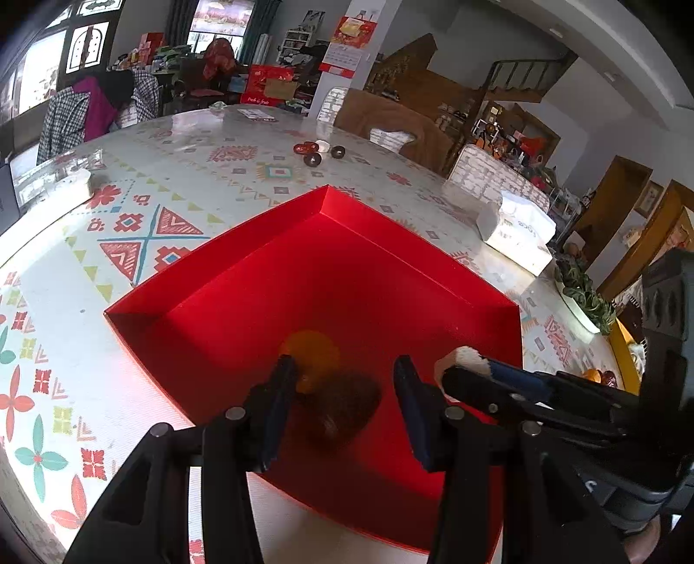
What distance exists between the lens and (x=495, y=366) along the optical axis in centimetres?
14.7

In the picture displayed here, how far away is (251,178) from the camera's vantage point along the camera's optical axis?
294 mm

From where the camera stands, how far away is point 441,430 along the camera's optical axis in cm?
7.1

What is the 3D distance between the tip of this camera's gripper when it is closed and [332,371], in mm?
9

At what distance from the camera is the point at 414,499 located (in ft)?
0.369

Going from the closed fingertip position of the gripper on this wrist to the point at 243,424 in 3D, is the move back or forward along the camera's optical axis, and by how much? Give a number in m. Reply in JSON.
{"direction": "back", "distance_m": 0.060}

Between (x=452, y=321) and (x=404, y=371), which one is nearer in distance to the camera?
(x=404, y=371)

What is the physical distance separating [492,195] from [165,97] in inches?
139.64

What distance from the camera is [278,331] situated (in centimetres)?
16.3

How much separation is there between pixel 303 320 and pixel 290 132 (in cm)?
48.4

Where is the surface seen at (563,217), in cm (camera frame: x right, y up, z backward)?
(315.7, 109.1, -280.1)

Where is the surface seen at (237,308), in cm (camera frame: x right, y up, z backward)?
(-7.0, -1.0, -16.3)

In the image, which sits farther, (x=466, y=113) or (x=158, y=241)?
(x=466, y=113)

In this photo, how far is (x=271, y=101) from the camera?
2.014 m

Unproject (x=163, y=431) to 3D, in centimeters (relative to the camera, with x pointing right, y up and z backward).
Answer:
(-5.7, -4.4, -6.1)

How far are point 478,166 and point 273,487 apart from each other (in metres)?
0.967

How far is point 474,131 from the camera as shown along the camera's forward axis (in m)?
2.147

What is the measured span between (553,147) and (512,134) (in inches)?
76.53

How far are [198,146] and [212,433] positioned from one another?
0.420 m

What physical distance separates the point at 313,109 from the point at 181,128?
2.286 metres

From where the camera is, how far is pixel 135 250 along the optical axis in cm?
16.5

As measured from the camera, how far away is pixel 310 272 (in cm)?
20.8

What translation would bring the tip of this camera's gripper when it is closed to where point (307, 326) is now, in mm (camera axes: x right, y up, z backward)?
(-25, 12, -42)

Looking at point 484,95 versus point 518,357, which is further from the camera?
point 484,95

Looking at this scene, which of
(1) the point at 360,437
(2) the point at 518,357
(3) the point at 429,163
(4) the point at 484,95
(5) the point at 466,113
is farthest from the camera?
(5) the point at 466,113

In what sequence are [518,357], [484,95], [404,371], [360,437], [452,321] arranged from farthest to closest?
[484,95] > [452,321] > [518,357] > [360,437] > [404,371]

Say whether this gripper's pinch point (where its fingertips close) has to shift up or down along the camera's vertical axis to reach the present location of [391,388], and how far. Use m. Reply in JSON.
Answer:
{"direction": "down", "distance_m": 0.027}
